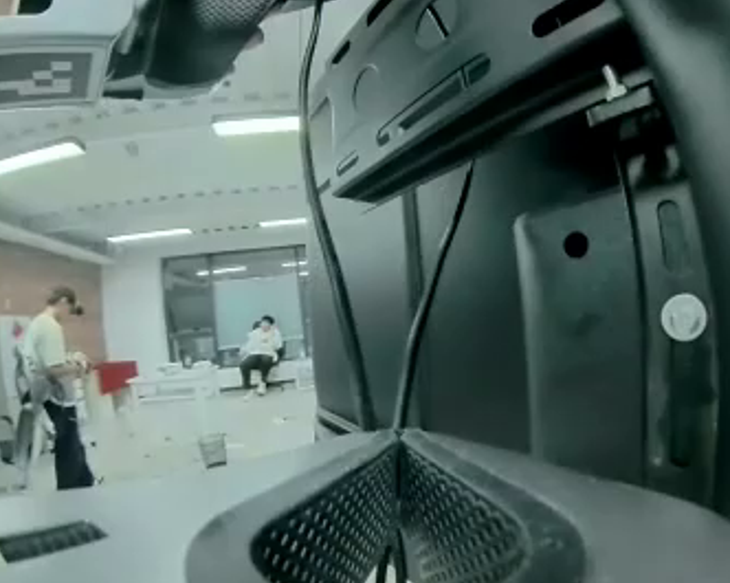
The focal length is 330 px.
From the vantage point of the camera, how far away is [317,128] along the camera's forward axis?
1.575ft

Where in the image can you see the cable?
(434, 284)

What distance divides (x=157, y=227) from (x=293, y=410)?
9.768 feet

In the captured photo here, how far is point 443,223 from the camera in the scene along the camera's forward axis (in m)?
0.250

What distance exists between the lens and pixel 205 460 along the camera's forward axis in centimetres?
267.0

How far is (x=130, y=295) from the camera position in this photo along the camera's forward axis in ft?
15.127

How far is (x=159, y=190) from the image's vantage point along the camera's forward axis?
353.1 cm

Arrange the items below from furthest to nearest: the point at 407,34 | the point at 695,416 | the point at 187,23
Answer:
the point at 407,34, the point at 187,23, the point at 695,416

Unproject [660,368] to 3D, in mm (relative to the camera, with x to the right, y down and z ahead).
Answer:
(118, 34, 103)

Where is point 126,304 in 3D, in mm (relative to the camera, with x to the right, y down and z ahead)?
(-3670, 248, 4621)

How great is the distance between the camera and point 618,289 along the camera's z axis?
0.390 feet

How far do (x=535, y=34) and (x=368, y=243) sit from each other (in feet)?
0.873

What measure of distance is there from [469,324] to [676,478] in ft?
0.512

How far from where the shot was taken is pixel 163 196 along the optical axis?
12.236ft

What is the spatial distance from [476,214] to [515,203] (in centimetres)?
3.6

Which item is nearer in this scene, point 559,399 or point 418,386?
point 559,399

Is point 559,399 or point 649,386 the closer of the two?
point 649,386

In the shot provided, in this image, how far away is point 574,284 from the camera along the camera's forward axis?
5.44 inches
